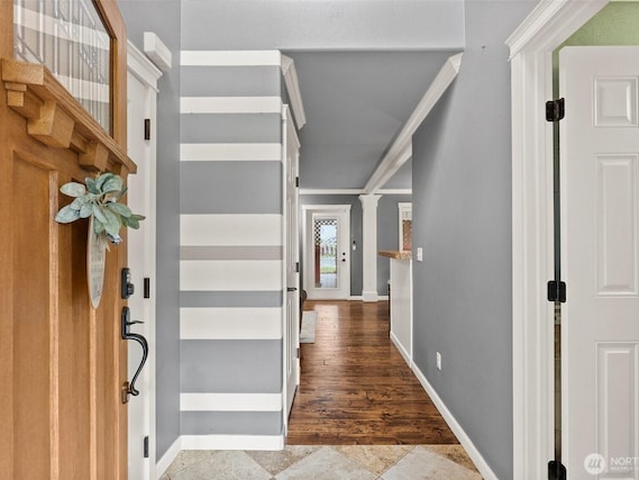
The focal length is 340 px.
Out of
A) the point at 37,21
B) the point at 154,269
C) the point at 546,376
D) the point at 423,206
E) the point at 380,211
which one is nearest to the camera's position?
the point at 37,21

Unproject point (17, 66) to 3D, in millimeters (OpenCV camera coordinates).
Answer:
(-445, -255, 518)

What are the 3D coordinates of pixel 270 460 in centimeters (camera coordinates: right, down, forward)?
(-28, 128, 200)

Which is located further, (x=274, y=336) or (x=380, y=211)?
(x=380, y=211)

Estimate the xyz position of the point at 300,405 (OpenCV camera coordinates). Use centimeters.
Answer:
(-14, 127, 265)

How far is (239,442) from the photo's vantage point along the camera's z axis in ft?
6.89

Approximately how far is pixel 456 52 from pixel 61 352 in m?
2.42

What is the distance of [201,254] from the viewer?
6.92 feet

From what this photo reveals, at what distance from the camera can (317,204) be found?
7.89 meters

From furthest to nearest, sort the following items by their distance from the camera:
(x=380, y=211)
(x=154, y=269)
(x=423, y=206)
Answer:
1. (x=380, y=211)
2. (x=423, y=206)
3. (x=154, y=269)

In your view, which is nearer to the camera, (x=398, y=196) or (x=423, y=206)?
(x=423, y=206)

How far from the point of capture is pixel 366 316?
5938 mm

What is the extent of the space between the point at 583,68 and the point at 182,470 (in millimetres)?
2774

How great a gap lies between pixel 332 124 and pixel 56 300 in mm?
3081

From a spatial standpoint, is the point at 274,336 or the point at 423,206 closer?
the point at 274,336

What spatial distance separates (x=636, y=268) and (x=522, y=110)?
0.81 meters

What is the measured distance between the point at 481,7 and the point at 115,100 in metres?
1.95

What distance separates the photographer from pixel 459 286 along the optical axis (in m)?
2.17

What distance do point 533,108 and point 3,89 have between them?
1.73 meters

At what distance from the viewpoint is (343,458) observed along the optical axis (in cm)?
201

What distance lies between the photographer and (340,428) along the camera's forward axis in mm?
2310

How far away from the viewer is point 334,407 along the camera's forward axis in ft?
8.56

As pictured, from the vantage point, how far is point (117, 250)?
0.94 m
